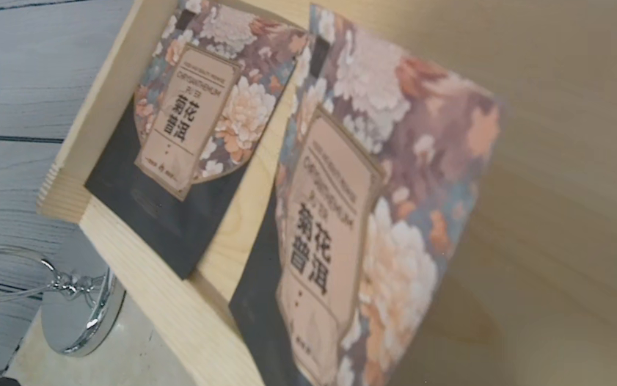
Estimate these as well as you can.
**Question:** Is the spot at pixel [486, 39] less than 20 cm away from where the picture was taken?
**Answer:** Yes.

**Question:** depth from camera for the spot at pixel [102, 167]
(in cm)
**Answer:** It's about 21.3 cm away.

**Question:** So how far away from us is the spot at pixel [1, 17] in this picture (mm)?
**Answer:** Around 556 mm.

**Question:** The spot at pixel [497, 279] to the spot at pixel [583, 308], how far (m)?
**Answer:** 0.017 m or so.

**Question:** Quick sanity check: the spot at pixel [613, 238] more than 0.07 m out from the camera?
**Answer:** Yes.

